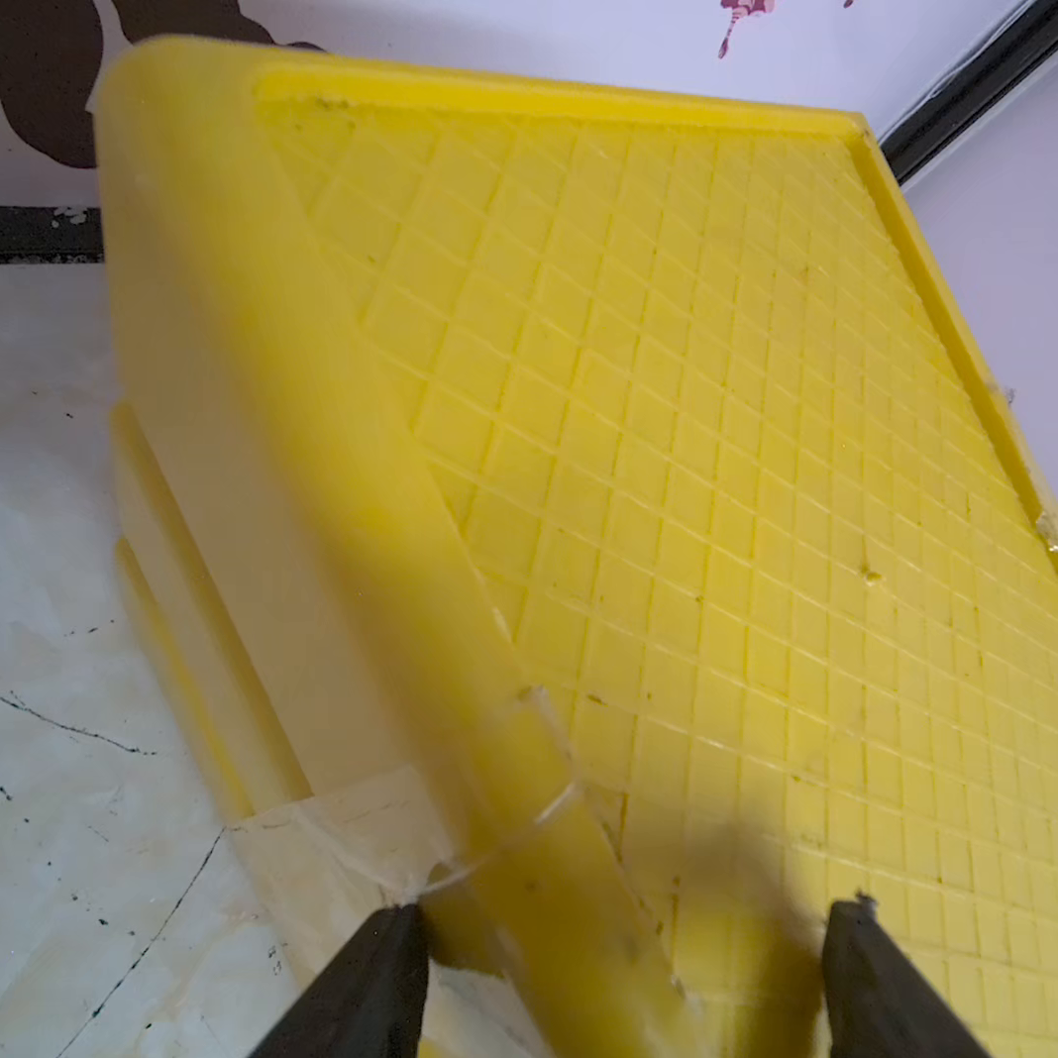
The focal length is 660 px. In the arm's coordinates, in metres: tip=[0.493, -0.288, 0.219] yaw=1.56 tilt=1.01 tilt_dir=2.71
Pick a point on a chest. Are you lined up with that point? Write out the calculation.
Chest: pixel (729, 413)
Spot straight below the gripper: (608, 944)
Error right in the picture ≈ 0.012 m
Error up in the picture ≈ 0.078 m
Picture right, in the arm's axes = (cos(yaw), sin(yaw)) = (cos(1.56), sin(1.56)) = (0.011, 1.000)
Picture up, in the arm's axes = (-sin(yaw), cos(yaw)) = (-1.000, 0.011)
Move = error right * picture right + error up * picture up = 0.012 * (0.011, 1.000) + 0.078 * (-1.000, 0.011) = (-0.078, 0.013) m
Target = tip + move = (0.493, -0.288) + (-0.078, 0.013) = (0.415, -0.275) m
Length of the move = sqrt((-0.078)^2 + 0.013^2) = 0.079 m
Lined up (within 0.02 m)? 0.079 >= 0.02, so no
